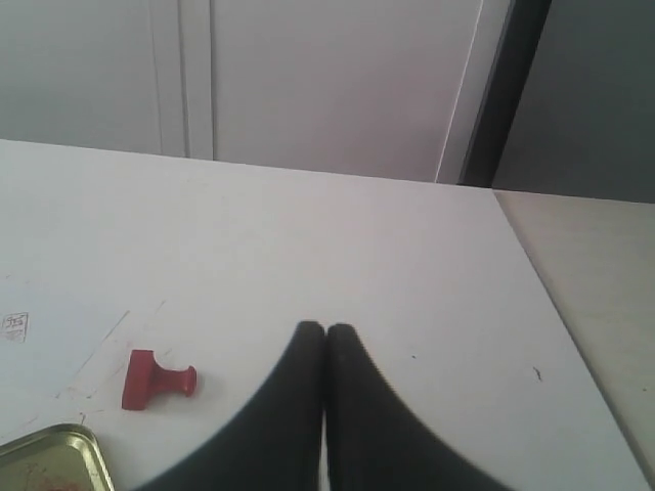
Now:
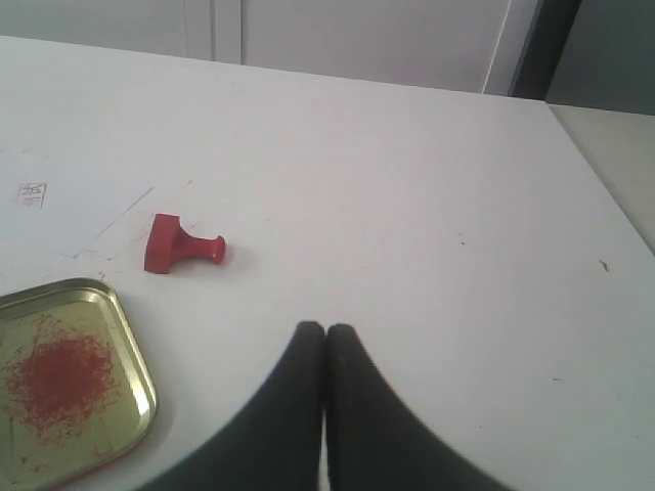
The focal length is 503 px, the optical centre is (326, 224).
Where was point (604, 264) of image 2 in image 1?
[537, 372]
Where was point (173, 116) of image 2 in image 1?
[147, 225]
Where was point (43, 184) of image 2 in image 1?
[25, 314]
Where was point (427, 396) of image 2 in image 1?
out of view
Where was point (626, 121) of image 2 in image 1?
[565, 207]
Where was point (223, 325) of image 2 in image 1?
hidden
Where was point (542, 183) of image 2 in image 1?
[486, 284]
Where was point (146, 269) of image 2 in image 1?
[124, 407]
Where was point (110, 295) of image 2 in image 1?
[90, 439]
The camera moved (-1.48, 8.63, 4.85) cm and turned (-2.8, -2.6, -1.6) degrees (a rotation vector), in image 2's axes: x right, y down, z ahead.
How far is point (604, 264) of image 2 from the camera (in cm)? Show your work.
In image 1: (537, 372)
Lens distortion: small
Without the rotation = (537, 372) rotated by (2.8, 2.6, 1.6) degrees = (557, 354)
Parallax in y = 354 − 264 = 90 px
Pixels from centre = 354 − 224 = 130 px
Depth = (focal length × move down − pixels from centre × move ahead) ÷ parallax = (503 × 8.63 − 130 × 4.85) ÷ 90 = (4340.89 − 630.5) ÷ 90 = 3710.39 ÷ 90 = 41.2 cm
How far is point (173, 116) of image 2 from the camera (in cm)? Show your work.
In image 1: (147, 225)
Lens distortion: small
Without the rotation = (147, 225) rotated by (2.8, 2.6, 1.6) degrees = (172, 196)
Parallax in y = 196 − 116 = 80 px
Pixels from centre = 196 − 224 = -28 px
Depth = (focal length × move down − pixels from centre × move ahead) ÷ parallax = (503 × 8.63 − (-28) × 4.85) ÷ 80 = (4340.89 − (-135.8)) ÷ 80 = 4476.69 ÷ 80 = 56.0 cm
